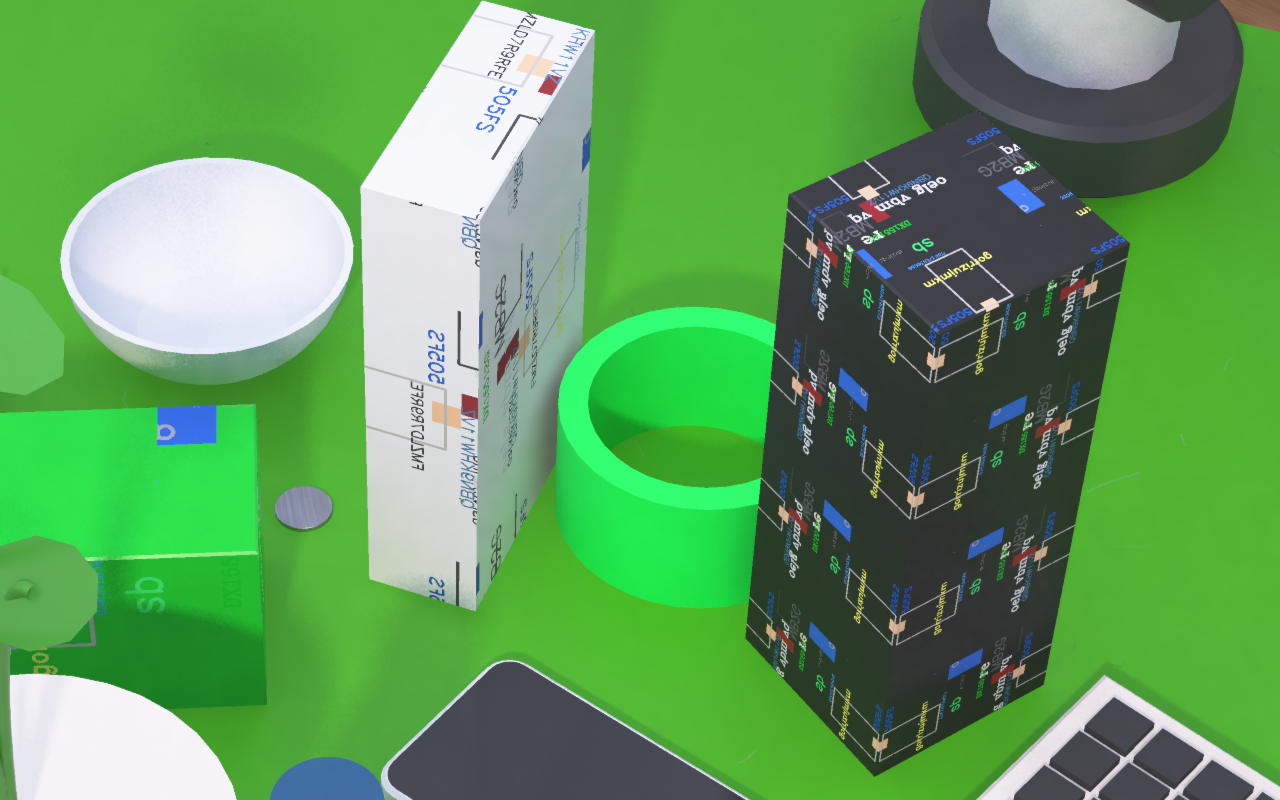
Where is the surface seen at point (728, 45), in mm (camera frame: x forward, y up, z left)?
(1332, 141, -35)

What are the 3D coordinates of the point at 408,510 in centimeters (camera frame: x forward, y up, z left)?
(109.1, -3.6, 7.5)

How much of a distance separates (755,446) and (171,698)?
229 millimetres

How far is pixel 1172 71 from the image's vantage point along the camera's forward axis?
127.6 centimetres

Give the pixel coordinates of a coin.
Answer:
(303, 509)

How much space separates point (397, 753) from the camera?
1.062m

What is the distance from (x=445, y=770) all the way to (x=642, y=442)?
0.167m

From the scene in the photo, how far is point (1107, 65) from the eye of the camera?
4.129 feet

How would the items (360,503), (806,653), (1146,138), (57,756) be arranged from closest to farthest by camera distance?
(57,756)
(806,653)
(360,503)
(1146,138)

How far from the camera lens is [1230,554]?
1.147m

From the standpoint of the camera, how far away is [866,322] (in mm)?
963

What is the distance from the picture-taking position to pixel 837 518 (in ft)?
3.360

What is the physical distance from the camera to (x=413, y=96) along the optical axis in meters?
1.301

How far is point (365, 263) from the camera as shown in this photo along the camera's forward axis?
1.020 metres

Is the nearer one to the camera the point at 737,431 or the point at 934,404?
the point at 934,404

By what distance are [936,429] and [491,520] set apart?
0.637ft

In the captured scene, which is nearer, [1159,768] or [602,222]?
[1159,768]

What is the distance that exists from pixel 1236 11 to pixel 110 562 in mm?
1344
